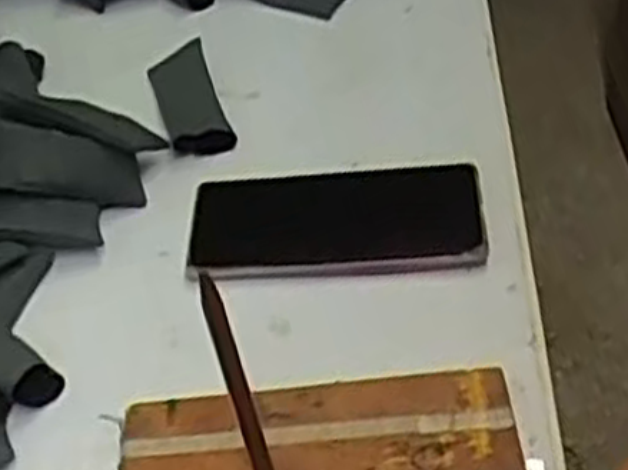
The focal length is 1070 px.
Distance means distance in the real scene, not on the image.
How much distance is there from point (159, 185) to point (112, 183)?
0.028 metres

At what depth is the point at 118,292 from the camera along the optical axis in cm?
57.4

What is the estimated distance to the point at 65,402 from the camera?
20.75 inches

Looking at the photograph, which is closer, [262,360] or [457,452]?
[457,452]

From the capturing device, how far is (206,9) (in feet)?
2.497

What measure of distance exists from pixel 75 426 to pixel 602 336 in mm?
1103

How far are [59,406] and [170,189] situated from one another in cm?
15.7

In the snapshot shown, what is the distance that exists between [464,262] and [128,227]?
0.630 ft

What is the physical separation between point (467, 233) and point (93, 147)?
221 millimetres

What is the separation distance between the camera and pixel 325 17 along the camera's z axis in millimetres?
759

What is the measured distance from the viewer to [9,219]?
0.581m

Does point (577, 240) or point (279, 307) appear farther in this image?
point (577, 240)

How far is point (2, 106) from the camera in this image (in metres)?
0.623

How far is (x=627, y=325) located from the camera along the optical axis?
4.949ft

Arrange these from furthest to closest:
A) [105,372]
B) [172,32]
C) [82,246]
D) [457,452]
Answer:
1. [172,32]
2. [82,246]
3. [105,372]
4. [457,452]

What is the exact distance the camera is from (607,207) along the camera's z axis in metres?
1.775

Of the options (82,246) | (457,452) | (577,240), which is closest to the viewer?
(457,452)

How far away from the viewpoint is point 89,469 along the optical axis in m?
0.501

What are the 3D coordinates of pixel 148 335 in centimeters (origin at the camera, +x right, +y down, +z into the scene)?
(-8.5, 5.2, 55.1)

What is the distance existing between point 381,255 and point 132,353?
0.139m

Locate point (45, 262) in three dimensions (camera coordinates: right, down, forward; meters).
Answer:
(-0.146, 0.015, 0.581)

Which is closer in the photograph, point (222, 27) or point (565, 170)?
point (222, 27)

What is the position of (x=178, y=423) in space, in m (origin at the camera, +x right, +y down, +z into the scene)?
(-0.063, 0.087, 0.494)
